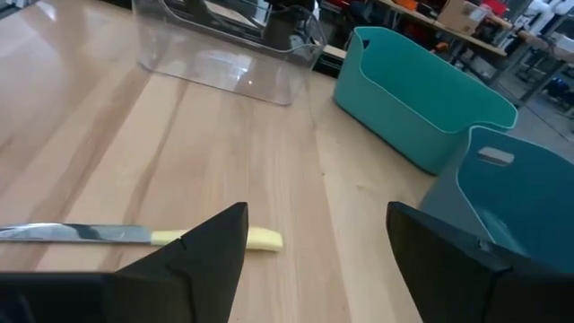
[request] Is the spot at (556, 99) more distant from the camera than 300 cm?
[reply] Yes.
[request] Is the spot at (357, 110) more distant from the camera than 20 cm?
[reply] Yes.
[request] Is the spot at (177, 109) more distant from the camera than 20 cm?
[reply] Yes.
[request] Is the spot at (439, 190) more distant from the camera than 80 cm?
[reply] No.
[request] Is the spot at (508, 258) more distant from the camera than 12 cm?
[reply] No.
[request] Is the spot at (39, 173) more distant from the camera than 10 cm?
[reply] Yes.
